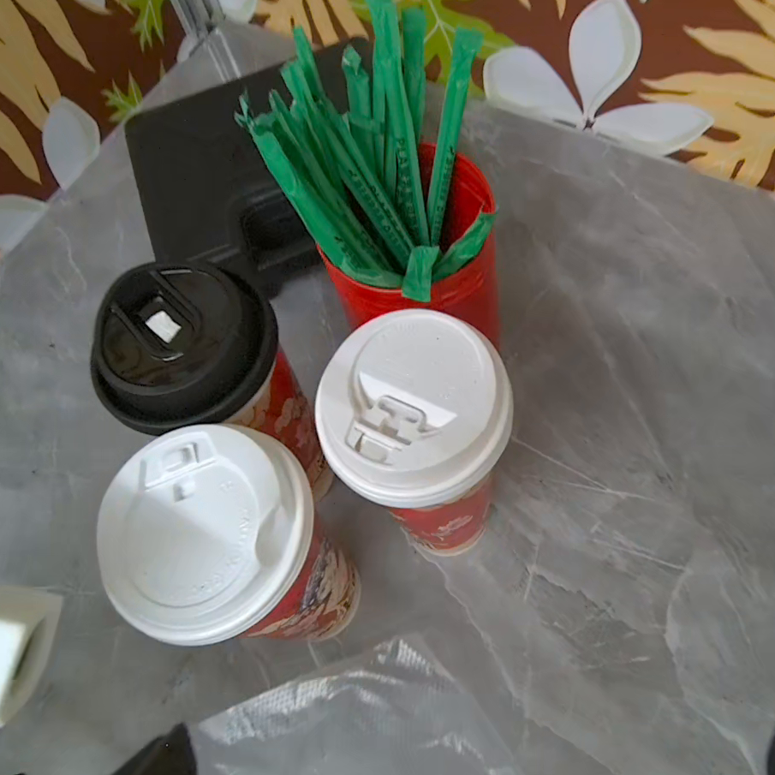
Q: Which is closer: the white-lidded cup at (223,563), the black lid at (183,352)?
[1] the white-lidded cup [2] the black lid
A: 1
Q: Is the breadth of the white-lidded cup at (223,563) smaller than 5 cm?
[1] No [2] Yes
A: 1
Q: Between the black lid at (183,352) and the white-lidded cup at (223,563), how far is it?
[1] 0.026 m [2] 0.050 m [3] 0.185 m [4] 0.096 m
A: 4
